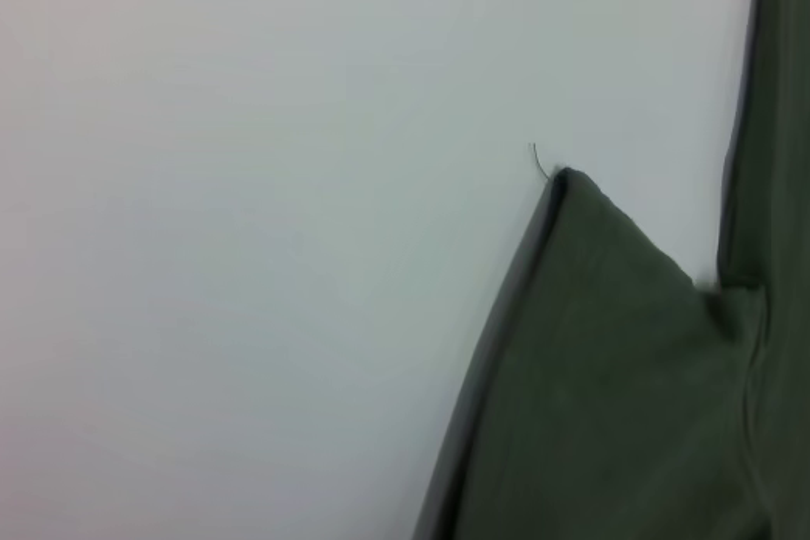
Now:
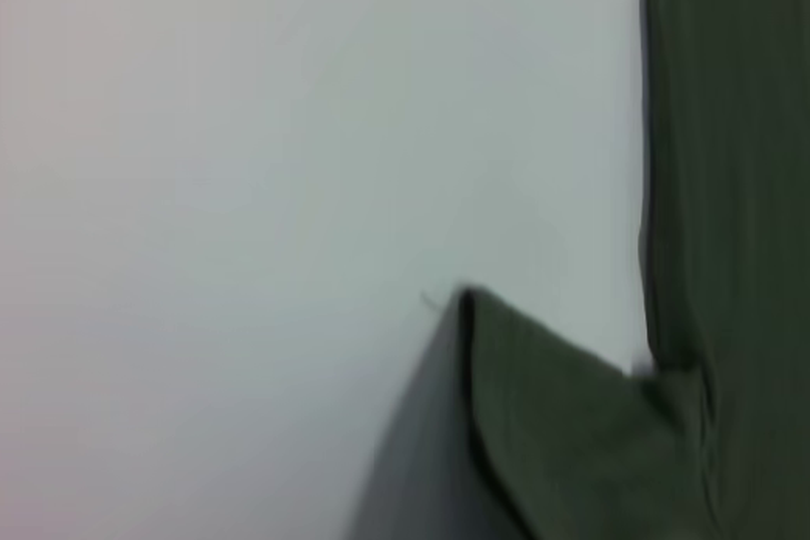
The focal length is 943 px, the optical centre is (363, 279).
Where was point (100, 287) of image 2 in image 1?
[248, 26]
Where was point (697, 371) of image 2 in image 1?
[761, 291]
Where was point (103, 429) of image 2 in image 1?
[231, 169]
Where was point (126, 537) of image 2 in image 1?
[238, 284]
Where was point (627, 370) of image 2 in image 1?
[694, 281]
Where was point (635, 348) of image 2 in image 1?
[705, 262]
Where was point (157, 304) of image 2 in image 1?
[298, 64]
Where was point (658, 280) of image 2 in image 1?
[737, 201]
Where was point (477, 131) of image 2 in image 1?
[604, 0]
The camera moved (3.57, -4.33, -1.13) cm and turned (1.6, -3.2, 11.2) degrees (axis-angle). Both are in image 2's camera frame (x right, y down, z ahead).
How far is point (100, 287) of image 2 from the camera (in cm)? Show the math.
Match in image 1: (248, 26)
Lens distortion: small
Without the rotation = (248, 26) rotated by (-1.6, 3.2, -11.2) degrees = (258, 77)
Shift in y = 77 - 287 = -210 px
Pixels from centre = 77 - 279 = -202 px
Depth = (focal length · move down - pixels from centre · move ahead) / shift = (943 · (-4.33) - (-202) · (-1.13)) / (-210) = (-4083.19 - 228.26) / (-210) = -4311.45 / (-210) = 20.5 cm
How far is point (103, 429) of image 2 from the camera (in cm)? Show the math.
Match in image 1: (231, 169)
Lens distortion: small
Without the rotation = (231, 169) rotated by (-1.6, 3.2, -11.2) degrees = (268, 218)
Shift in y = 218 - 429 = -211 px
Pixels from centre = 218 - 279 = -61 px
Depth = (focal length · move down - pixels from centre · move ahead) / shift = (943 · (-4.33) - (-61) · (-1.13)) / (-211) = (-4083.19 - 68.93) / (-211) = -4152.12 / (-211) = 19.7 cm
